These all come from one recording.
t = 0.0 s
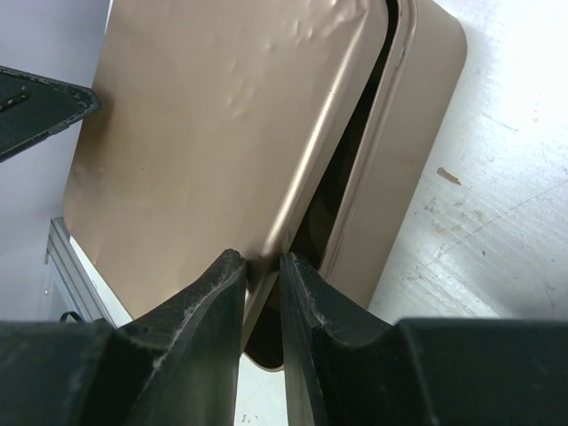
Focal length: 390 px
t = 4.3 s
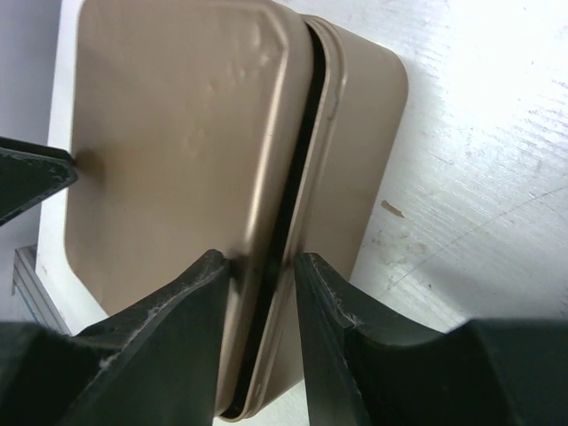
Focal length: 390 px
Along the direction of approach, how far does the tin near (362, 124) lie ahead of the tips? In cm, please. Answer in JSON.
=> {"estimate_cm": 3.8}
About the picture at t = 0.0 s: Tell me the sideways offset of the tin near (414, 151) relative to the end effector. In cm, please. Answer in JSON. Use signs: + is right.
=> {"right_cm": 6.8}
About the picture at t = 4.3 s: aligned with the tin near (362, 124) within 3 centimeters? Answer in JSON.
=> {"estimate": false}
